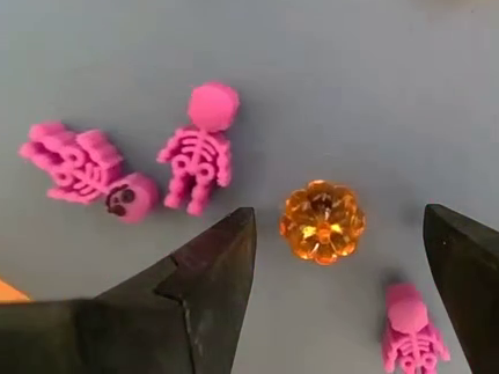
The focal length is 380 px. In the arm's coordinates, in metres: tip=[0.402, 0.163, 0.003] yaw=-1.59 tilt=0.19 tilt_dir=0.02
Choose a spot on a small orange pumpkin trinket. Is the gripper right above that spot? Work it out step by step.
Small orange pumpkin trinket: at (323, 222)
Going straight down, the gripper lands at: (339, 228)
Error right in the image ~ -0.005 m
Error up in the image ~ 0.004 m
Image right, in the arm's axes = (cos(yaw), sin(yaw)) = (cos(-1.59), sin(-1.59)) = (-0.019, -1.000)
Image up, in the arm's axes = (-sin(yaw), cos(yaw)) = (1.000, -0.019)
Move = error right * image right + error up * image up = -0.005 * (-0.019, -1.000) + 0.004 * (1.000, -0.019) = (0.004, 0.005) m
Target = tip + move = (0.402, 0.163) + (0.004, 0.005) = (0.406, 0.168) m
Distance to move = sqrt(0.004**2 + 0.005**2) = 0.006 m
Lined up (within 0.02 m)? 0.006 < 0.02, so yes
